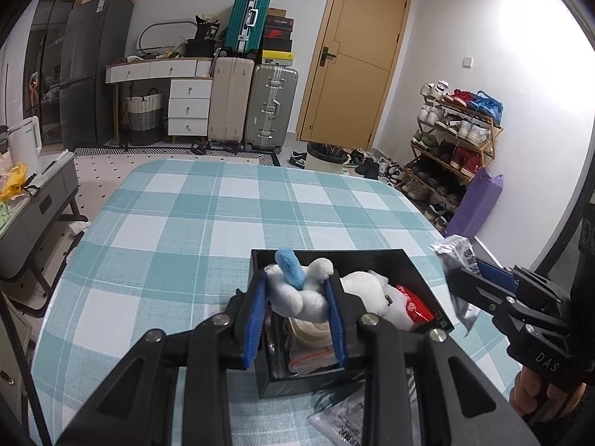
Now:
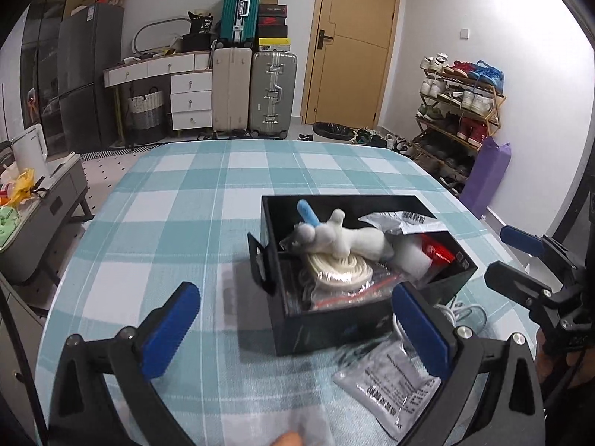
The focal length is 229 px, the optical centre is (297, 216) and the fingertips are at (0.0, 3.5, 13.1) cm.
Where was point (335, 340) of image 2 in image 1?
[313, 388]
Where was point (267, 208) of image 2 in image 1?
[256, 262]
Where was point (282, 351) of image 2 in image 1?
[264, 396]
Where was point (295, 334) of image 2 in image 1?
[277, 389]
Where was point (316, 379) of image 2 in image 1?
[293, 420]
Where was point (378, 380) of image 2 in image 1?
[349, 423]
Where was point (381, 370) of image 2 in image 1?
[352, 415]
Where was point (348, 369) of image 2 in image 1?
[322, 413]
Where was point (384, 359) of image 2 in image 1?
[356, 406]
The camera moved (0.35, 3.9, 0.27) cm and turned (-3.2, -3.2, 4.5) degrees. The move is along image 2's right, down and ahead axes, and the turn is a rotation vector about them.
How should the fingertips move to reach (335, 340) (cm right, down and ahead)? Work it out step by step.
Same point in image 1: (313, 388)
Lens distortion: too large to triangulate
Depth: about 15.5 cm
Right of the camera: about 2.9 cm
Down from the camera: about 9.4 cm
Offset = (right, down, depth) - fingertips = (2.9, 9.4, 15.5) - (0.0, 3.5, 13.1) = (2.9, 5.9, 2.4) cm
Between the fingers? no
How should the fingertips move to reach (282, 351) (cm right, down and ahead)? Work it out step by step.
Same point in image 1: (264, 396)
Lens distortion: too large to triangulate
Depth: about 15.2 cm
Right of the camera: about -1.1 cm
Down from the camera: about 10.2 cm
Offset = (right, down, depth) - fingertips = (-1.1, 10.2, 15.2) - (0.0, 3.5, 13.1) = (-1.1, 6.7, 2.1) cm
Between the fingers? no
